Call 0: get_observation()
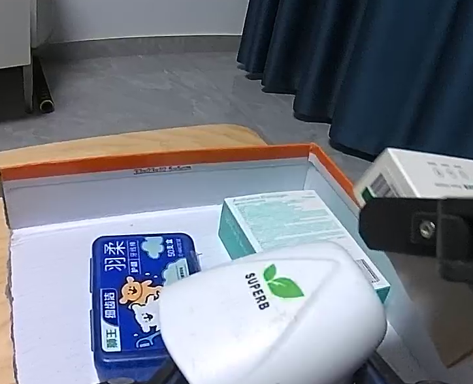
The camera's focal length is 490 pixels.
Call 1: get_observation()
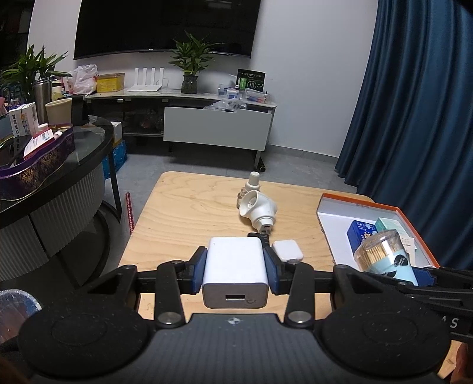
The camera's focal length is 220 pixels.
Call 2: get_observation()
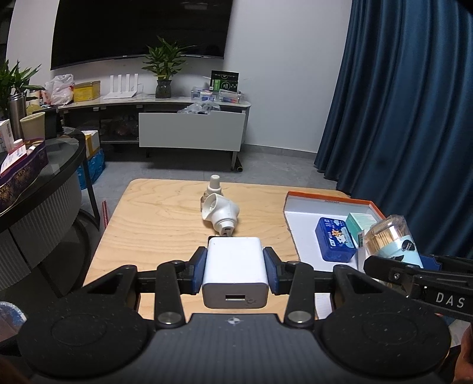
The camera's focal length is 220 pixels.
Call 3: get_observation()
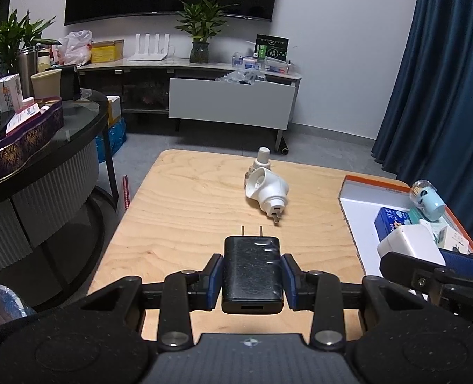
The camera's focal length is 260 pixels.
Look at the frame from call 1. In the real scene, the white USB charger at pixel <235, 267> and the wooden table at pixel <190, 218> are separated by 28cm, point to point.
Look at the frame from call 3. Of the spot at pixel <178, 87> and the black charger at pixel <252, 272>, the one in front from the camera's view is the black charger at pixel <252, 272>.
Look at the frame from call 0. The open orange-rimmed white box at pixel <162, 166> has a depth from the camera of 33cm.
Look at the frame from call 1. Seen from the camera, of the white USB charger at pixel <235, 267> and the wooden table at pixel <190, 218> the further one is the wooden table.
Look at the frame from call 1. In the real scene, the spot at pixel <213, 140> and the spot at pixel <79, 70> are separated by 109cm, point to point.
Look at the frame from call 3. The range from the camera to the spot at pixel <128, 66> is 117cm.
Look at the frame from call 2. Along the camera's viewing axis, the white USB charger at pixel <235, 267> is 12cm out.
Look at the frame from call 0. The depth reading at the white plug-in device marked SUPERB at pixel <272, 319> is 12cm.
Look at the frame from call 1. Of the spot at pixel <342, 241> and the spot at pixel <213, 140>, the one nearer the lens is the spot at pixel <342, 241>.
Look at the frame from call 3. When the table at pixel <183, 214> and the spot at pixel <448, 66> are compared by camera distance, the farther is the spot at pixel <448, 66>.
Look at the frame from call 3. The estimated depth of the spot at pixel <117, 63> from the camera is 122cm.
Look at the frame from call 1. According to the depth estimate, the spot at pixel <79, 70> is 100cm from the camera.
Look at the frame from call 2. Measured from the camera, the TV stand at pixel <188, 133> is 118cm away.
